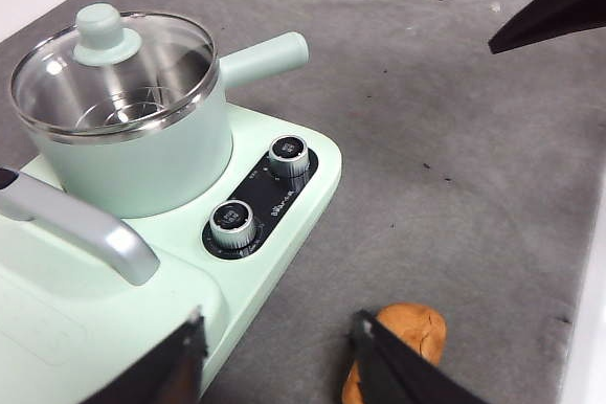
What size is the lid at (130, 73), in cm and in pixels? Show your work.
Real size: about 15.5 cm
Endpoints: (13, 73), (216, 73)
Size in pixels = 216 - 13 = 203 px
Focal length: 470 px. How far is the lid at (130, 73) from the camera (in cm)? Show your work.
Depth = focal length * real size / size in pixels = 470 * 15.5 / 203 = 35.9 cm
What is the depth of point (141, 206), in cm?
37.5
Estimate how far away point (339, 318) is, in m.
0.375
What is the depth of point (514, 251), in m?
0.404
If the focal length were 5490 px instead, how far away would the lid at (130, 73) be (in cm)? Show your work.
Depth = focal length * real size / size in pixels = 5490 * 15.5 / 203 = 419.2 cm
